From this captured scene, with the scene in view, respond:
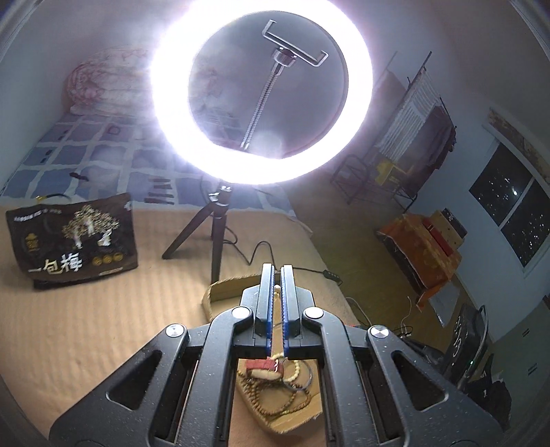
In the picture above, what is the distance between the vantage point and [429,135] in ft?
5.442

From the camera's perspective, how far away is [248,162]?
26.6 centimetres

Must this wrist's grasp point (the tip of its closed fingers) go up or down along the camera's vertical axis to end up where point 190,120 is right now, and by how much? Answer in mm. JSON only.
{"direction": "up", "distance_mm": 140}

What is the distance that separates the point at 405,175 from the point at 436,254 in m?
1.152

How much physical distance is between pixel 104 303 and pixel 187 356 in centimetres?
32.5

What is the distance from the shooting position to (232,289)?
0.359 m

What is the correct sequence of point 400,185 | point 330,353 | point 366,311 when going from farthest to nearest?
point 400,185 > point 366,311 > point 330,353

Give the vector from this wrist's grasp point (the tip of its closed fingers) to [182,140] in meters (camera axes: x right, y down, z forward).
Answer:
(-0.104, -0.121, 0.080)

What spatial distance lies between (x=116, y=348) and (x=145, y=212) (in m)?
0.306

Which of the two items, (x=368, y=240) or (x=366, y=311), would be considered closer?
(x=366, y=311)

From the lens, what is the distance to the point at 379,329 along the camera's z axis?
0.066 metres

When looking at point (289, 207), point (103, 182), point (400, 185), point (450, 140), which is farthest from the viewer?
point (400, 185)

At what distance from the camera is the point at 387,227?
1584 mm

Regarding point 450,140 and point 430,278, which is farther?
point 450,140

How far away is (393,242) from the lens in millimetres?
1536

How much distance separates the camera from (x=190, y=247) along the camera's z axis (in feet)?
1.396

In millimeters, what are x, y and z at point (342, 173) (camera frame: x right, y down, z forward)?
(775, -499, 2334)

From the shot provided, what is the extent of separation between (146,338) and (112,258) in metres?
0.140

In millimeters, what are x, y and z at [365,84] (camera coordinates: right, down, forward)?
(112, -165, 208)

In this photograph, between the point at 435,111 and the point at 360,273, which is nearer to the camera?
the point at 360,273

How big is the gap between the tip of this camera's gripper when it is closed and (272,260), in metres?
0.381

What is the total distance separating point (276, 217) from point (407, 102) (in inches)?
67.14

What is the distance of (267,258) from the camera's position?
1.651ft

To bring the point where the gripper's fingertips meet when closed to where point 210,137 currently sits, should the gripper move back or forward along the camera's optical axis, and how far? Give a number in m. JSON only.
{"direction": "forward", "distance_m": 0.106}

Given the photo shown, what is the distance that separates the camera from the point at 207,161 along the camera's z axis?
0.798 feet

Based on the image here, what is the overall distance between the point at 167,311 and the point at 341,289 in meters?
0.933

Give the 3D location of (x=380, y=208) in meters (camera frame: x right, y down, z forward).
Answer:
(1.213, -0.094, 2.233)
